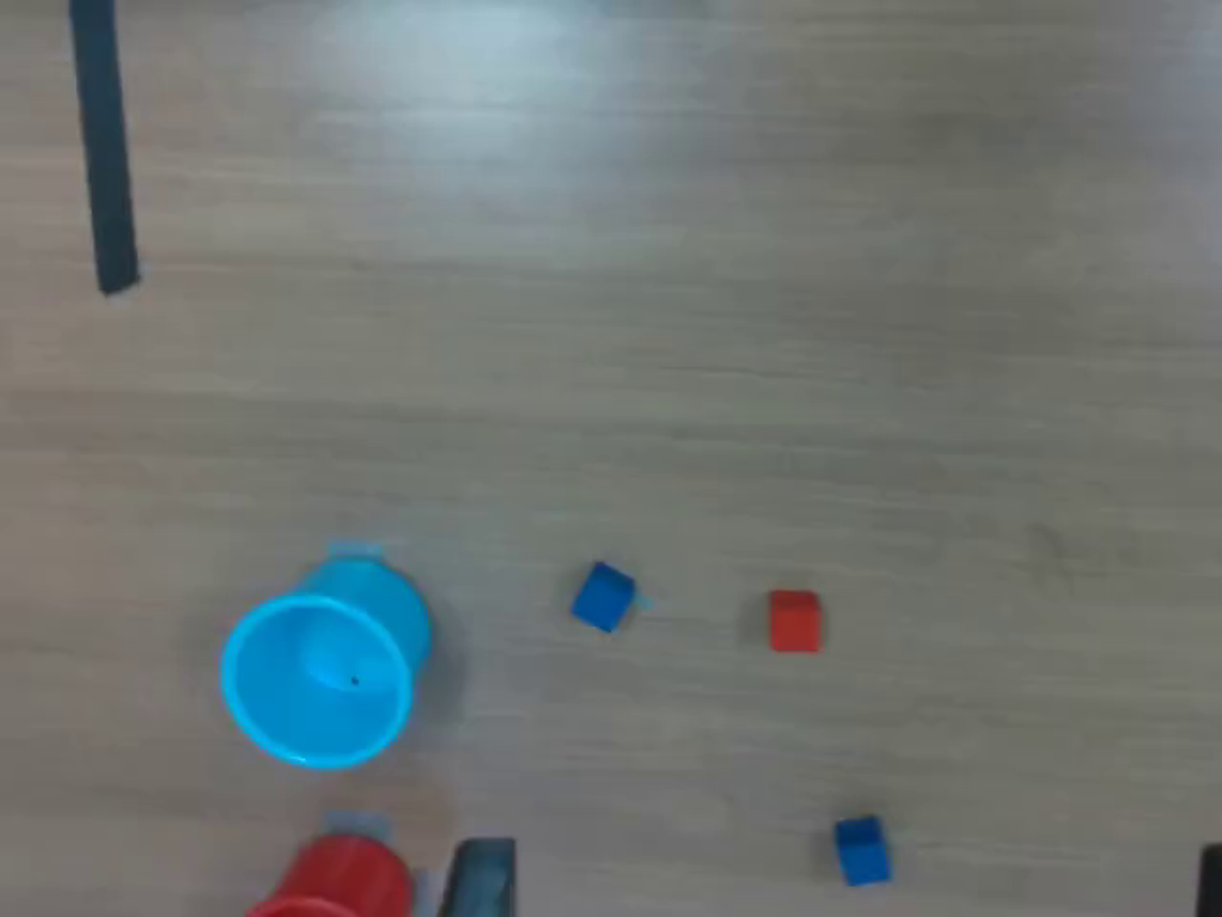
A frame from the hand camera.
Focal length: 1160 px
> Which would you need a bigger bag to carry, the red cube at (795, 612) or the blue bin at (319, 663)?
the blue bin
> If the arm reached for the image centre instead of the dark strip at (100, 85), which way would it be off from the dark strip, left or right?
right
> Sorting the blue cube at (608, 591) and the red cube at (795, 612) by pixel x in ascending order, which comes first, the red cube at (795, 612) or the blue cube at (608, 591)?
the blue cube
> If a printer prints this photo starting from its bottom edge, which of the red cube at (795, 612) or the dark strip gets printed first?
the red cube
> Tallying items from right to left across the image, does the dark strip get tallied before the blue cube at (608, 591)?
no
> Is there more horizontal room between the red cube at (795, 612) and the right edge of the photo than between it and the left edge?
no
